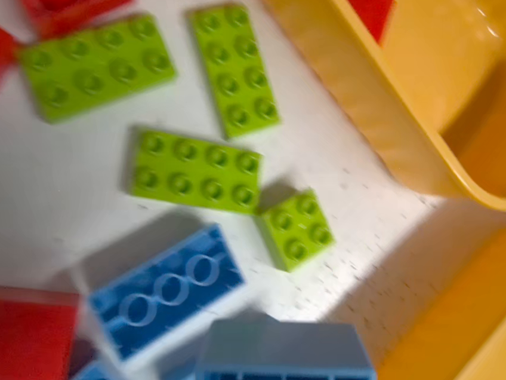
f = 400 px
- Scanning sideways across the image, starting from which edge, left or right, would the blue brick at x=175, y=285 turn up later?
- Right
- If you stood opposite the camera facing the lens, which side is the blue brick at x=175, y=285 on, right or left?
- Right
